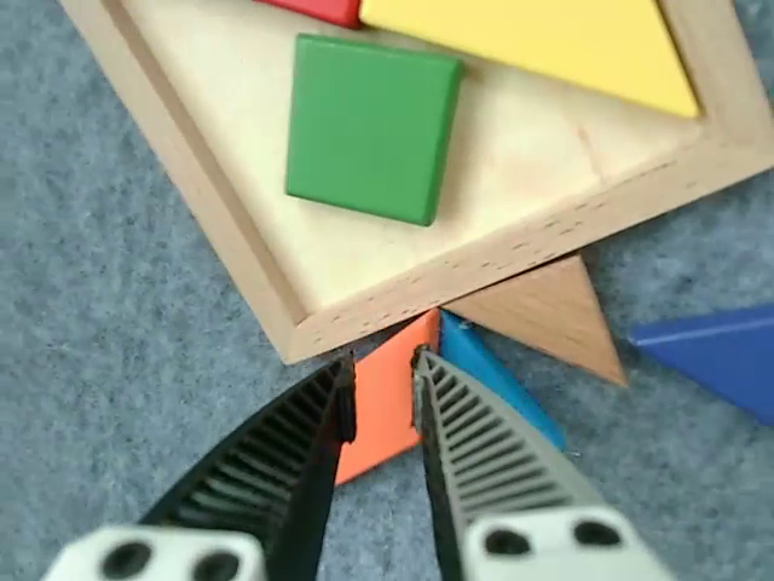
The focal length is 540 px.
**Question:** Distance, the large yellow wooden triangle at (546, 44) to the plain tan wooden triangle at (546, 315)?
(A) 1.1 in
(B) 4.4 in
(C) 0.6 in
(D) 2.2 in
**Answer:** (D)

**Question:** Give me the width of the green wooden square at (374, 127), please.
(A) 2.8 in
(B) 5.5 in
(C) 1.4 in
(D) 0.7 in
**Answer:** (C)

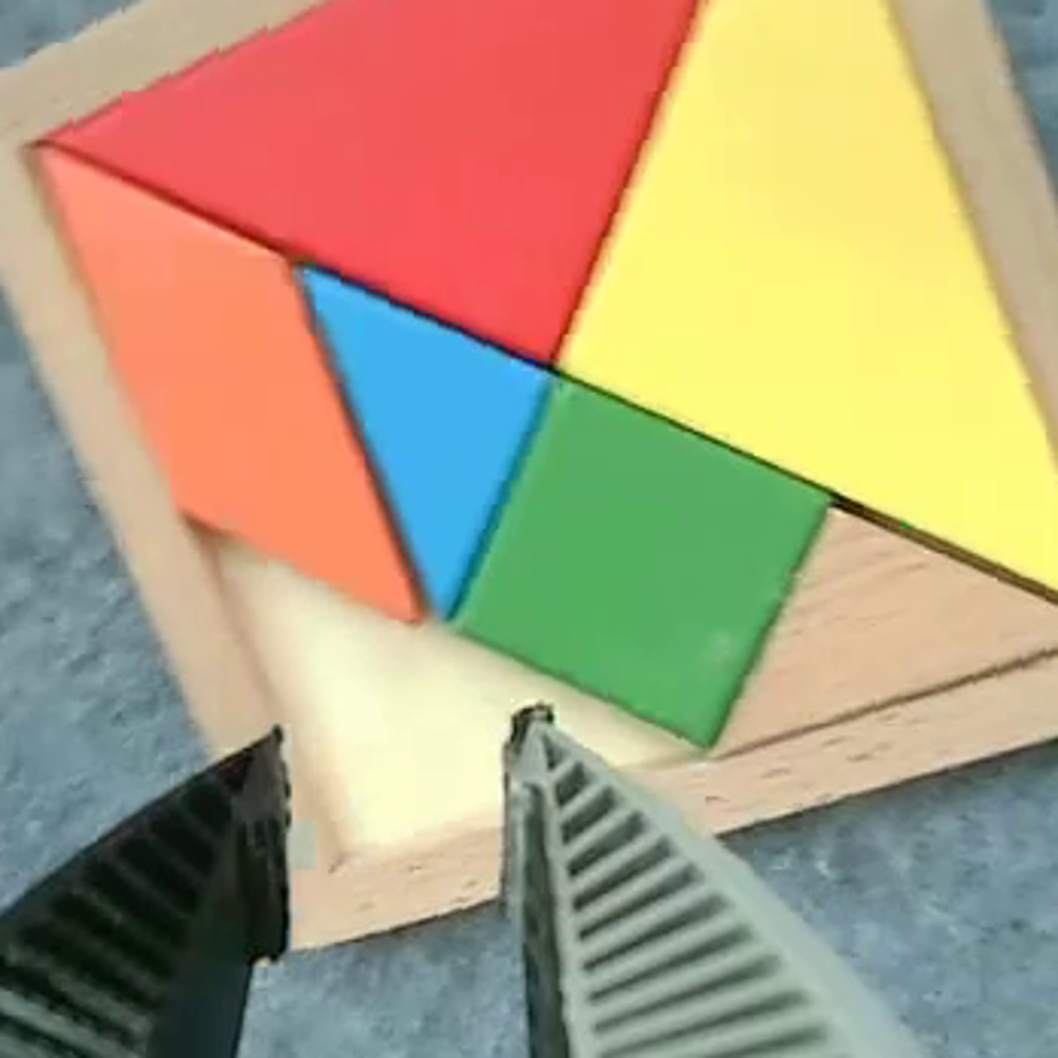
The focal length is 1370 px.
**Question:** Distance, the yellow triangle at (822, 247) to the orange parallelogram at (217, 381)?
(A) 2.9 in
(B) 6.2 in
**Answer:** (A)

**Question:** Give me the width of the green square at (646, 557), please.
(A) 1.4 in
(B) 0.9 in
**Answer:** (A)

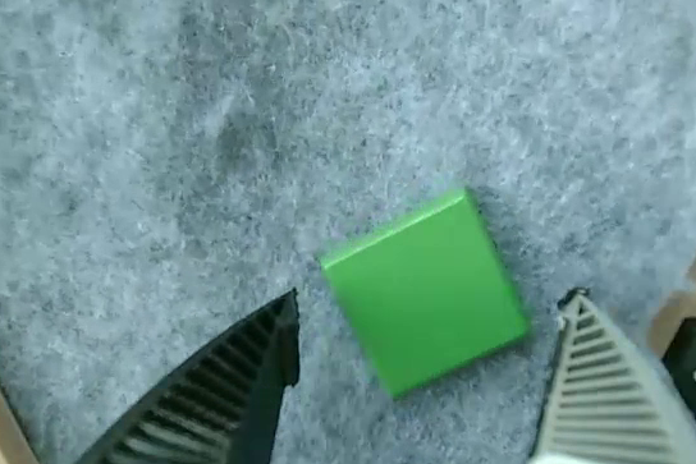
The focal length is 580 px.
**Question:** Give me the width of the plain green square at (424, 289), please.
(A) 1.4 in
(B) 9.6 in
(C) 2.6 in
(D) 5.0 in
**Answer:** (A)

